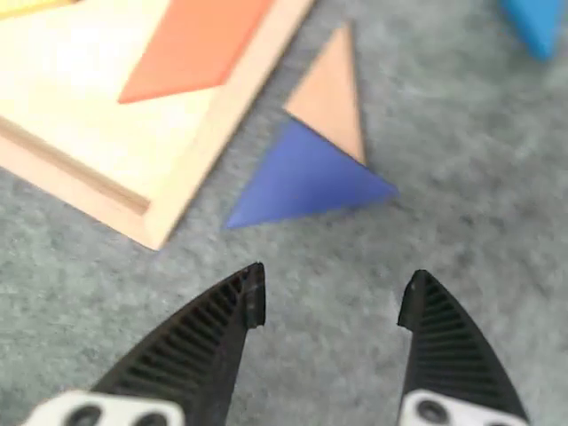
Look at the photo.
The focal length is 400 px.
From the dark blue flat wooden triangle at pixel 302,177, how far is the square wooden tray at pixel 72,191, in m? Close to 0.079 meters.
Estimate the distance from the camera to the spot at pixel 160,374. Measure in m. Roughly 0.082 meters from the viewpoint.
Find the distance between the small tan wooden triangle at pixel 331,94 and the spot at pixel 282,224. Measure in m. Around 0.052 meters, point to point.
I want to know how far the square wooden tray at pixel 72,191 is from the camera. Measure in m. About 0.137 meters from the camera.
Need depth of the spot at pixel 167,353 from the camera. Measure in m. The camera is 0.088 meters from the spot at pixel 167,353.
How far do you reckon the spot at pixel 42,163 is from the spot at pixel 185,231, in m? Close to 0.052 meters.
